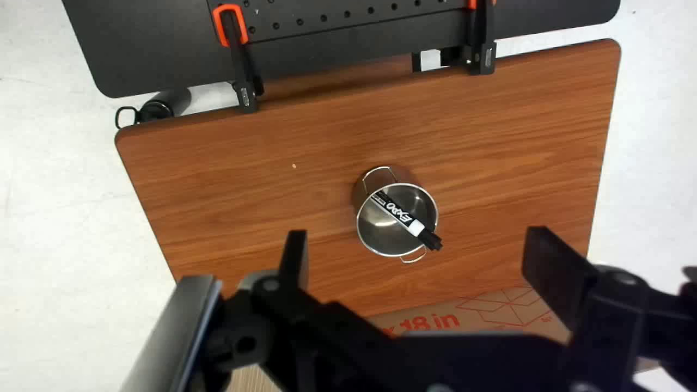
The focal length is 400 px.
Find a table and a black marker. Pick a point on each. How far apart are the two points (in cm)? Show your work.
Table: pixel (228, 179), depth ≈ 48.7 cm
Black marker: pixel (400, 214), depth ≈ 47.2 cm
Difference across the image ≈ 21.1 cm
Depth difference = 48.7 − 47.2 = 1.5 cm
Distance = √(difference across the image² + depth difference²) = √(21.1² + 1.5²) = 21.2 cm
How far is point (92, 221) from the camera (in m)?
1.397
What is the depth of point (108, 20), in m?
0.410
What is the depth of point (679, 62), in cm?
131.1
